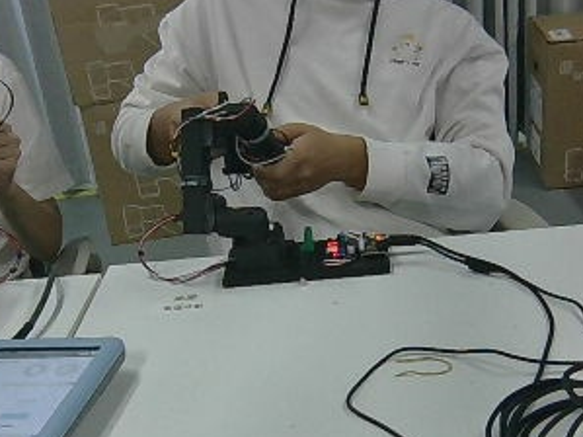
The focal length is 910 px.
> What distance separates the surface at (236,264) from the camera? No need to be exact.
1.07 m.
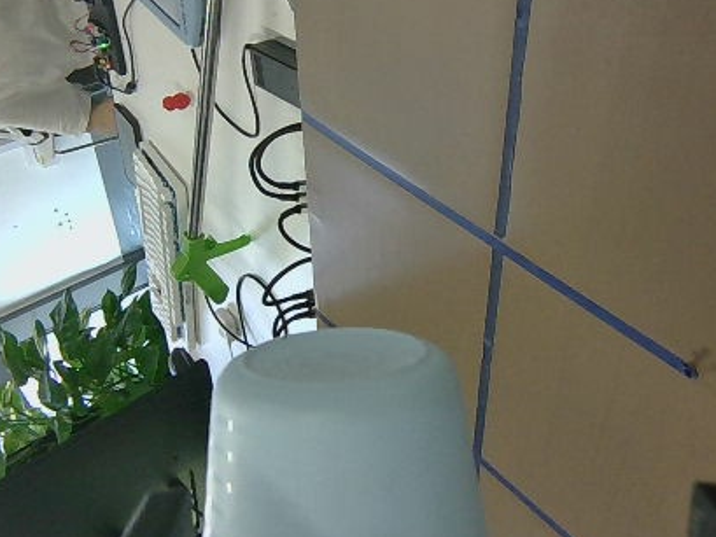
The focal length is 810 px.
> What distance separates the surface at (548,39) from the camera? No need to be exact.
0.45 m.
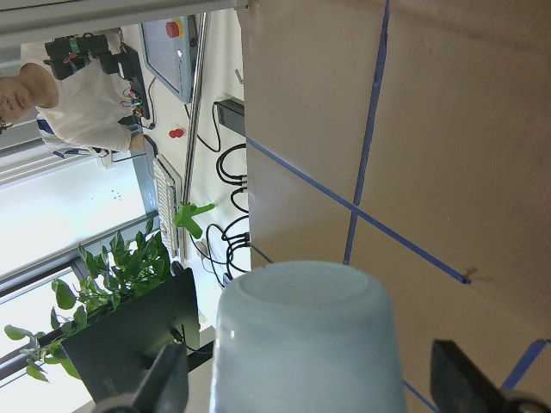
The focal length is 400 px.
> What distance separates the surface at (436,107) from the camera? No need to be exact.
0.37 m.
